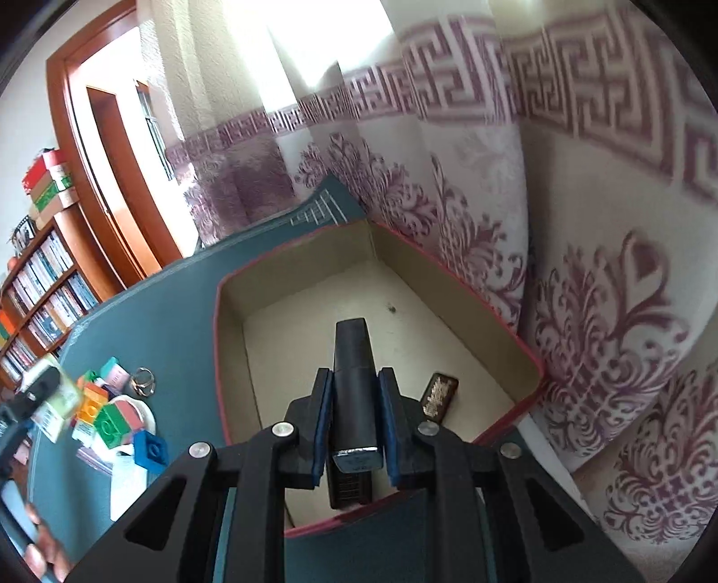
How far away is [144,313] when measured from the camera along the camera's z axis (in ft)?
1.250

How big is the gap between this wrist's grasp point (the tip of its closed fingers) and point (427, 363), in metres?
0.102

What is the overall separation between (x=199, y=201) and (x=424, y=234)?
0.438 metres

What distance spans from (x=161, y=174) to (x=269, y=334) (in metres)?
2.925

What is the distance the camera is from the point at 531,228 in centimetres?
11.2

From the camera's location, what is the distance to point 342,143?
1.114 ft

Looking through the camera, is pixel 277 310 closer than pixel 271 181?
Yes

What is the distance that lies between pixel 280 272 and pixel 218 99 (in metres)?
0.362

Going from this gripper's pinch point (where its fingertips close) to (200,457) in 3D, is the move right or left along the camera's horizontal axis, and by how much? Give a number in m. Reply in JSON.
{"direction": "left", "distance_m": 0.044}

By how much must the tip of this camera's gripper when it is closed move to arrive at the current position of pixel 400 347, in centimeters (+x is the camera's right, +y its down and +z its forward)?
(3.8, -0.2, 10.1)

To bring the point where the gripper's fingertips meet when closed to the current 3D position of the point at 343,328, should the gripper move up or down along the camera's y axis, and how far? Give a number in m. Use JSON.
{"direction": "up", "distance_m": 0.026}

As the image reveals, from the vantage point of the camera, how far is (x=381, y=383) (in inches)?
4.21

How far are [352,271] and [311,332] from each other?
0.092 meters

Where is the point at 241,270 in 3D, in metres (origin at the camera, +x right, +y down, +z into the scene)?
(-0.116, -0.038, 0.268)

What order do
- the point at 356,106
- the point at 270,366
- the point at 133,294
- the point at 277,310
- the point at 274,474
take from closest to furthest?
the point at 274,474
the point at 356,106
the point at 270,366
the point at 277,310
the point at 133,294

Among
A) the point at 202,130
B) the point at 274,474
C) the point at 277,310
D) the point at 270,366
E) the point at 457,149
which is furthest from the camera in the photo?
the point at 202,130

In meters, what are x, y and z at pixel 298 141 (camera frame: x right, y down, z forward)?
(-0.103, -0.306, 0.438)

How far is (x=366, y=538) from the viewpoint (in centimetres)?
12.9

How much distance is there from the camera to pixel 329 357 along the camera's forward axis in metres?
0.241

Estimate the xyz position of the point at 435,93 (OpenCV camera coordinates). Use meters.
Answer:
(0.033, -0.088, 0.085)

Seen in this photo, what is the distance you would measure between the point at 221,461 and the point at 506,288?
14.8 centimetres

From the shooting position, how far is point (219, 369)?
0.610ft

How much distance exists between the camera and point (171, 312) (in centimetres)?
35.8

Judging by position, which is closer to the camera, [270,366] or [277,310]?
[270,366]

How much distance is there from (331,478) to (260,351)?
0.491 feet

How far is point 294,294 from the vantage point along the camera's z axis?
309mm
